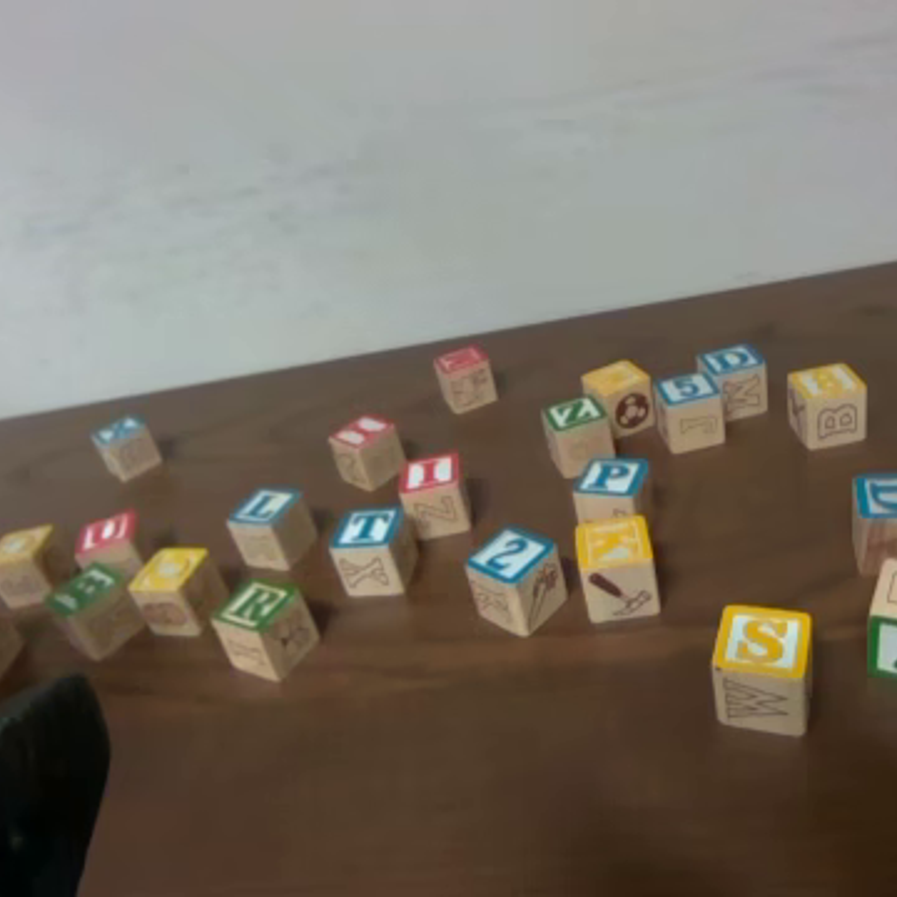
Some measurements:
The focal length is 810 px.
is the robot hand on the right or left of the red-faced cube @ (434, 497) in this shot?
right
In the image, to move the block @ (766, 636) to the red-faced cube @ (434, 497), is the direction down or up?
up
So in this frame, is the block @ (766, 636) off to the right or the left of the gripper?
right
